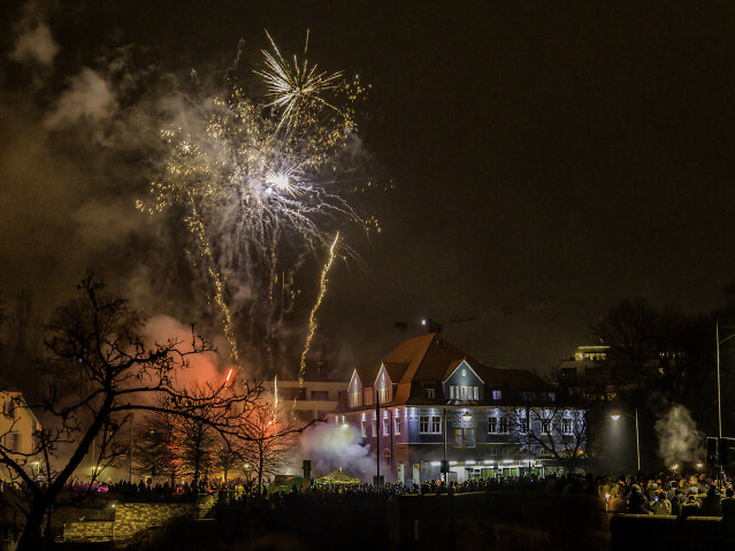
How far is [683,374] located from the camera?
55570mm

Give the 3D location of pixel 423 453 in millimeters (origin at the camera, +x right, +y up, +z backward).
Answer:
(4173, -13189, -69440)

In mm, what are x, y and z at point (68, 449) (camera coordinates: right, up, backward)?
(-19321, -11226, -61048)

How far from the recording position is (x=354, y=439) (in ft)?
250

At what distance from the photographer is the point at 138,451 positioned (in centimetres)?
5404

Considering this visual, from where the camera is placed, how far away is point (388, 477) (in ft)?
229

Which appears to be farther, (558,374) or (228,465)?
(558,374)

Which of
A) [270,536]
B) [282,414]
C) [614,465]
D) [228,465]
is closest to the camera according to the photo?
[270,536]

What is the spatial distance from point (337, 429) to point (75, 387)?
24.8 metres

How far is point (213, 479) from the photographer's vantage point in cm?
5788

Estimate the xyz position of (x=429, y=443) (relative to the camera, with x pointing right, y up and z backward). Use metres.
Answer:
(4.64, -12.52, -70.00)

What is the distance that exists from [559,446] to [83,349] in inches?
2725

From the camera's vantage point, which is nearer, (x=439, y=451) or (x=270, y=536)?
(x=270, y=536)

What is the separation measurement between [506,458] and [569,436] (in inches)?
209

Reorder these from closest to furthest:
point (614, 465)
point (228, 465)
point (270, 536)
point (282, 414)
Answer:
point (270, 536) → point (228, 465) → point (614, 465) → point (282, 414)

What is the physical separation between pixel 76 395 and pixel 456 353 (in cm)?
3150

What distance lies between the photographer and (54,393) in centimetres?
930

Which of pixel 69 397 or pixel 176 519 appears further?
pixel 69 397

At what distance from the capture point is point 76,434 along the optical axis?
63301 millimetres

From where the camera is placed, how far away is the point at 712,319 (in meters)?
52.7

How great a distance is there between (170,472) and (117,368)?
45.3 meters

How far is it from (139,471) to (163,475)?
1641 mm

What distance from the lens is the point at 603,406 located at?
2376 inches
